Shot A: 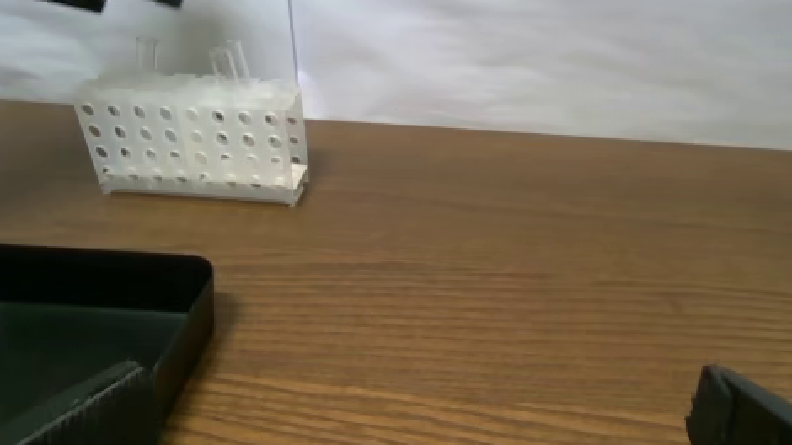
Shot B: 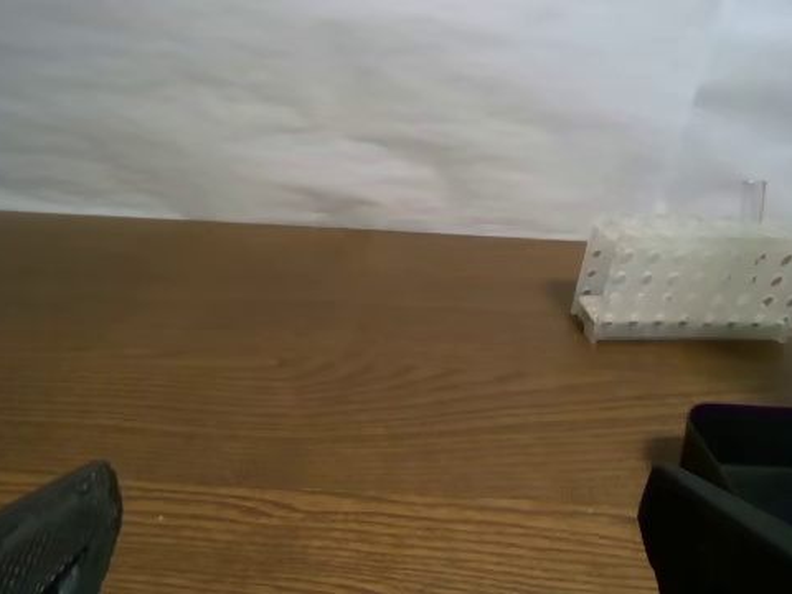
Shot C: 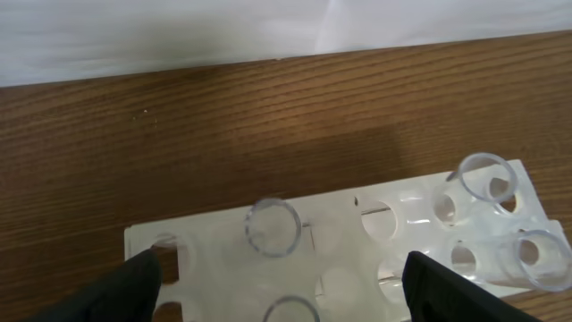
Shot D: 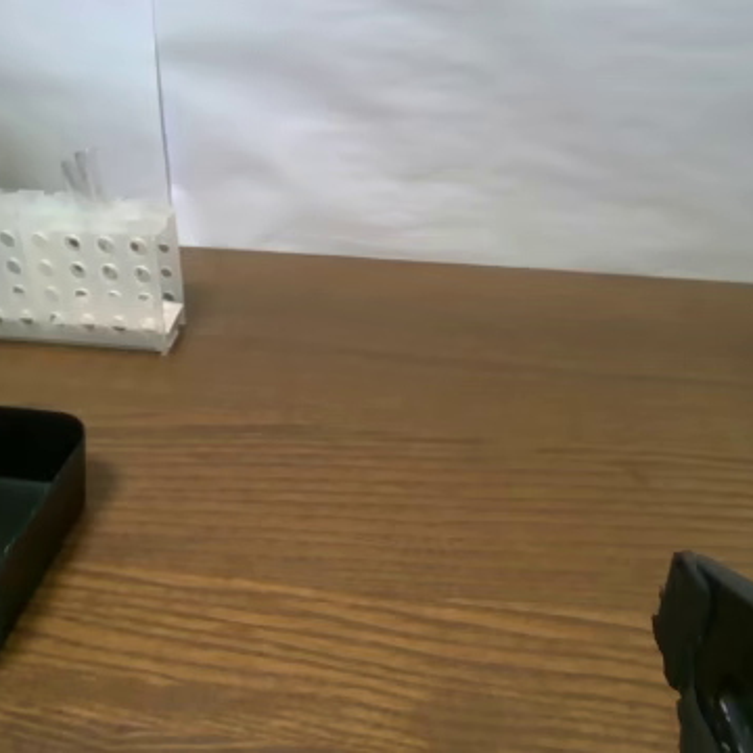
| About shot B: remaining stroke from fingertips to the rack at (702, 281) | 34.2cm |
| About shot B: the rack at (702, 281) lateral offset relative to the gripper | Right 24.5cm |
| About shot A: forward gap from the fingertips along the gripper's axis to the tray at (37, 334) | 19.2cm |
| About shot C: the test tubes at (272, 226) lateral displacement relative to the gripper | Left 0.5cm |
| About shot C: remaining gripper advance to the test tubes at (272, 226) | 2.1cm |
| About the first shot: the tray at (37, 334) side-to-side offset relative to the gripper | Left 24.4cm |
